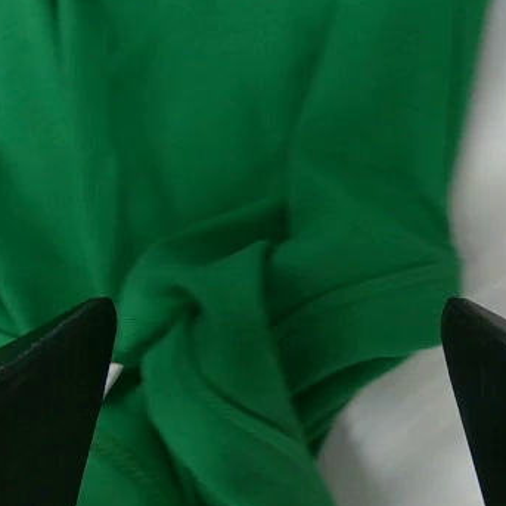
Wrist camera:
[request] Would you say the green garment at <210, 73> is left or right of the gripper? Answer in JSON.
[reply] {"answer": "left"}
